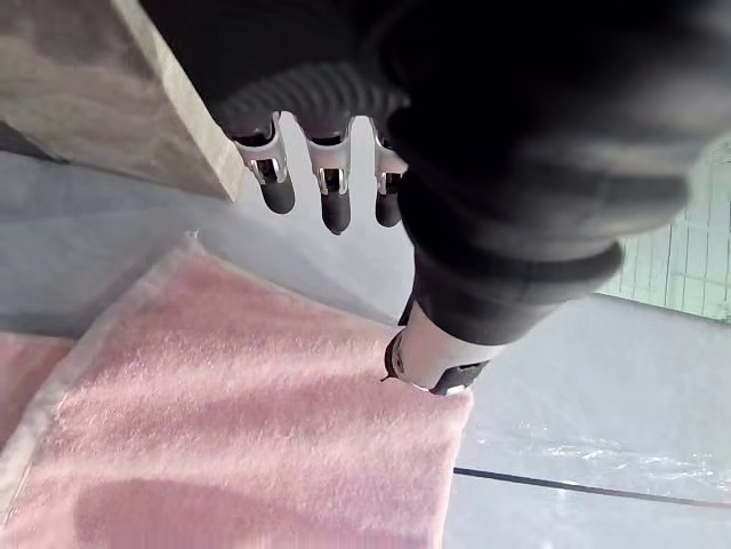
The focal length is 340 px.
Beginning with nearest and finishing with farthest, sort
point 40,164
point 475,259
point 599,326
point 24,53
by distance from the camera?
point 475,259 < point 24,53 < point 40,164 < point 599,326

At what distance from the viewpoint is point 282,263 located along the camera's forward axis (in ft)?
1.131

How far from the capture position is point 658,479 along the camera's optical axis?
0.382 meters

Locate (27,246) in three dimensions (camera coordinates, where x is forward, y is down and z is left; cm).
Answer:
(30.4, -3.8, 31.3)

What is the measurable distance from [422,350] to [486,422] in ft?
0.965

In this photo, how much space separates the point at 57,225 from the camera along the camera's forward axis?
0.312 metres

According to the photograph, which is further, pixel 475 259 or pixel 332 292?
pixel 332 292

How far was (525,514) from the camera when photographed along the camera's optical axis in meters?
0.346

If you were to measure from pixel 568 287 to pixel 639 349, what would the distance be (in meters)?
0.446

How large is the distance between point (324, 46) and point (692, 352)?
1.840 ft

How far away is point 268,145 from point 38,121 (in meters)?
0.200

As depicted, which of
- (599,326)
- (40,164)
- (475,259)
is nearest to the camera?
(475,259)

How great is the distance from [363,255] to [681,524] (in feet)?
1.549

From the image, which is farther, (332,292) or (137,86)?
(332,292)

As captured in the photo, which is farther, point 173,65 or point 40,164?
point 40,164

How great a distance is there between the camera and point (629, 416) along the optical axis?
1.279 ft

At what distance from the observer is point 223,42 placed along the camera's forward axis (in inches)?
2.47

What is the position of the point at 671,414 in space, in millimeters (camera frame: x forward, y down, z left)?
(401, 149, -351)

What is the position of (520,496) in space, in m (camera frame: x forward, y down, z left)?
(0.348, 0.212, -0.148)

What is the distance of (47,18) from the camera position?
13.5 centimetres

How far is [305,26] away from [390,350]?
0.364ft

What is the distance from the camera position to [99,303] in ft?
1.000

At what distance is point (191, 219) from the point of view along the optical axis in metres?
0.333
